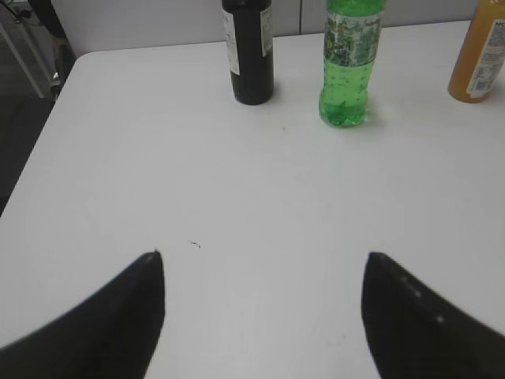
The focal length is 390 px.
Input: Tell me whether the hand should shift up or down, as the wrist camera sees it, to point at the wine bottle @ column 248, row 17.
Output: Up
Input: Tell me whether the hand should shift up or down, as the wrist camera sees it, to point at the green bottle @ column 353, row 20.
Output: Up
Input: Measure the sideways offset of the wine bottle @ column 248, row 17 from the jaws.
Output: Left by 12 millimeters
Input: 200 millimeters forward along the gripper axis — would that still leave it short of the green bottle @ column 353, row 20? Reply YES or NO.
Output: YES
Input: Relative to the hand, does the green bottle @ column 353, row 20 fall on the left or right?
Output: Right
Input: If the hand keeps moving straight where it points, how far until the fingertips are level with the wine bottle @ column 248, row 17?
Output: About 369 millimeters
